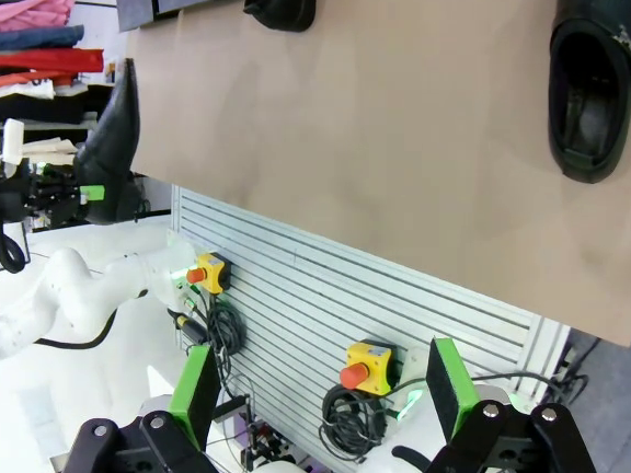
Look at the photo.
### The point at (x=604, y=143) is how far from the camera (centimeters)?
Approximately 25.9 cm.

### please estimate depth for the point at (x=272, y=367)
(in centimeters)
Approximately 93.6 cm.

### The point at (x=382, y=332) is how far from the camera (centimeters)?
Approximately 69.6 cm.

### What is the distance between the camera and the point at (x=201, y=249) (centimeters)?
Approximately 106.3 cm.

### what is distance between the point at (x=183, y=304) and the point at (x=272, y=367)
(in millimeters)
Approximately 317 mm.

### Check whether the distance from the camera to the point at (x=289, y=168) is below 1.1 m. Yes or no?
Yes.

